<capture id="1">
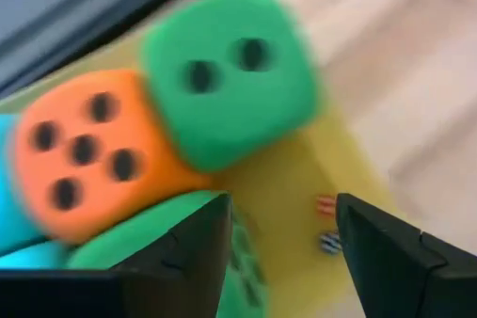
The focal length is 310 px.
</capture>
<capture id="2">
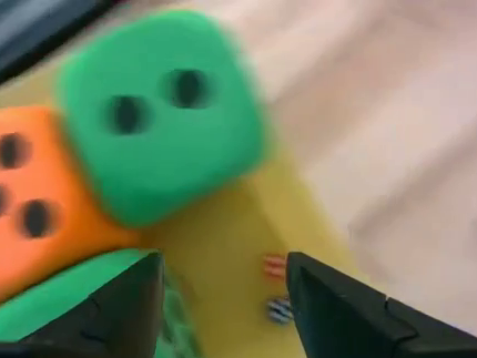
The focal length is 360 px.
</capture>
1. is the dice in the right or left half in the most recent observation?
Left.
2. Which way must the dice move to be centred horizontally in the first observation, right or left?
Right.
